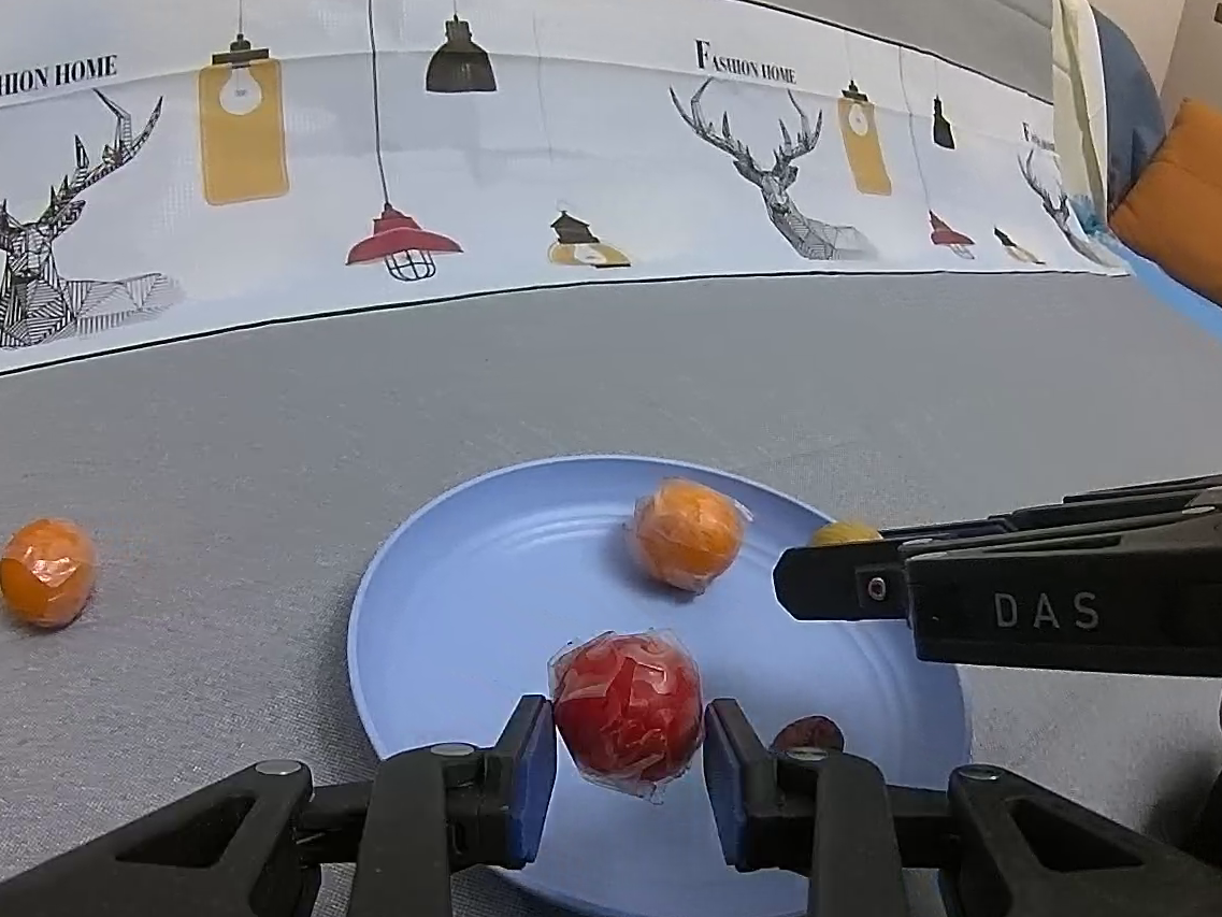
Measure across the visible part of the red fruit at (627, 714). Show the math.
True size ≈ 3.1 cm
Endpoints: (627, 635), (627, 792)
Size in the image = 792 - 635 = 157 px
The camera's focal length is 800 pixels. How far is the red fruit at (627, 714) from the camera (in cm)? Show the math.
Distance = focal length × true size / size in the image = 800 × 3.1 / 157 = 15.8 cm
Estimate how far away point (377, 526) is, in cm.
30.6
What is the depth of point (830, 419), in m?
0.444
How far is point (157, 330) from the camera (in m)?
0.393
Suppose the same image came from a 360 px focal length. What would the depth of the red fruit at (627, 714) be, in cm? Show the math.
Distance = focal length × true size / size in the image = 360 × 3.1 / 157 = 7.1 cm
